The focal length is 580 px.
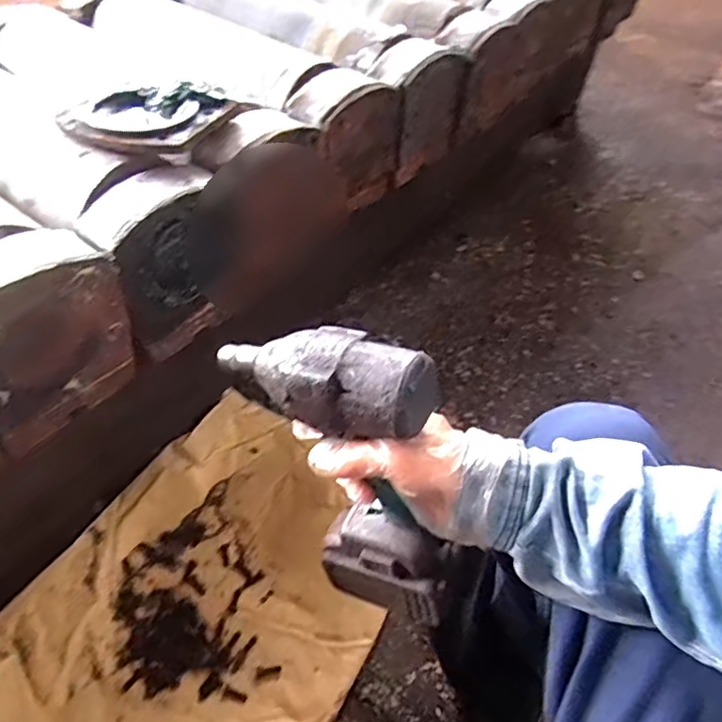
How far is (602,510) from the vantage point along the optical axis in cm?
36.2

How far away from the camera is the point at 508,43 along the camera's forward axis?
1004mm

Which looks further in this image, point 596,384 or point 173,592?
point 596,384

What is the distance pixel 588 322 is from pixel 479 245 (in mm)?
307

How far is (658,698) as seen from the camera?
40.1cm

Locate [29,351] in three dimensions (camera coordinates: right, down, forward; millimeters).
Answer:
(-293, -9, 517)

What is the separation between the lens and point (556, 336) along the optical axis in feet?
4.09

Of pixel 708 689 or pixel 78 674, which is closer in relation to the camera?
pixel 708 689

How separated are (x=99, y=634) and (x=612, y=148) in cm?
215.2

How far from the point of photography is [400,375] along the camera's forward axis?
350 mm

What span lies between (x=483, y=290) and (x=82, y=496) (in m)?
0.90

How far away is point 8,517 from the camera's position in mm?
804

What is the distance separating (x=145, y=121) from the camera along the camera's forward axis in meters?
0.64

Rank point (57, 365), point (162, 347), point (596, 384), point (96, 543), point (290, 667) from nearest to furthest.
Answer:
point (57, 365) < point (162, 347) < point (290, 667) < point (96, 543) < point (596, 384)

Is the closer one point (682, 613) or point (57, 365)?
point (682, 613)

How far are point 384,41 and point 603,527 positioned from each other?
775mm

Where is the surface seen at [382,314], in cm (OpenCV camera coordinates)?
(4.5, -9.8, 122.9)

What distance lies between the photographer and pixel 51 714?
67.4 centimetres

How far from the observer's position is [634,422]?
1.543 feet

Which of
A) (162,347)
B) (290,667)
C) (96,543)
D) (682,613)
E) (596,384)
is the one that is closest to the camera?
(682,613)

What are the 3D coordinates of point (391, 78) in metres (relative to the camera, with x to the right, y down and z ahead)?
(0.044, -0.403, 0.834)

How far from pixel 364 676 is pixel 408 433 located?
1.770 feet

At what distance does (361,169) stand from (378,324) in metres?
0.44
